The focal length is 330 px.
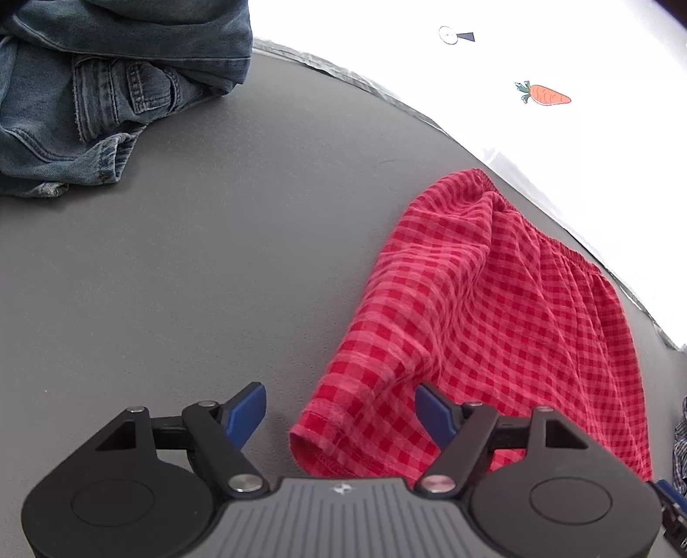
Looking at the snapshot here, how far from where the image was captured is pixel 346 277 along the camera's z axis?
0.24m

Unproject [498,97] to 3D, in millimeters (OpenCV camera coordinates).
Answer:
(204, -247, 346)

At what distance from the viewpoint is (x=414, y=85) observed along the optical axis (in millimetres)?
395

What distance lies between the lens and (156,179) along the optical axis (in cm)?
22.5

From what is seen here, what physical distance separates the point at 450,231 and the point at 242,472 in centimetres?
19.9

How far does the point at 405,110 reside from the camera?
0.43 metres

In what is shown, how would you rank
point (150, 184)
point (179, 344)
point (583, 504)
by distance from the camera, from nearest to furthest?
point (583, 504)
point (179, 344)
point (150, 184)

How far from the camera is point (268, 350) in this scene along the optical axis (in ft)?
0.62

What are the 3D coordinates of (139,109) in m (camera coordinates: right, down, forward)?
(-0.176, -0.154, 0.214)

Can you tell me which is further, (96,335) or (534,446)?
(96,335)

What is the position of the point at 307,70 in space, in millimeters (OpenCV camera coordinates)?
(-53, -316, 414)

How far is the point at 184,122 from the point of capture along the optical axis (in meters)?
0.27

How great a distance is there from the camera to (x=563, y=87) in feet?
0.93

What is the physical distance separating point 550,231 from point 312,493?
0.51 metres

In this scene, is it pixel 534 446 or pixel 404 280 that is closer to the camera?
pixel 534 446

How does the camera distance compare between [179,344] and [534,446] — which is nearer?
[534,446]

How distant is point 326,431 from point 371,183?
0.24 meters

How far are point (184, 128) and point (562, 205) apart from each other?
527mm

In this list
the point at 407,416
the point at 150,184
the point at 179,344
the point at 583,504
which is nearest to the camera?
the point at 583,504

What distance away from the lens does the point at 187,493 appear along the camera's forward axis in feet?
0.16

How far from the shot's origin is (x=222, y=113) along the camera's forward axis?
295 millimetres

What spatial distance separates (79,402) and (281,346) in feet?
0.44

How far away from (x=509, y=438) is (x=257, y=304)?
166mm
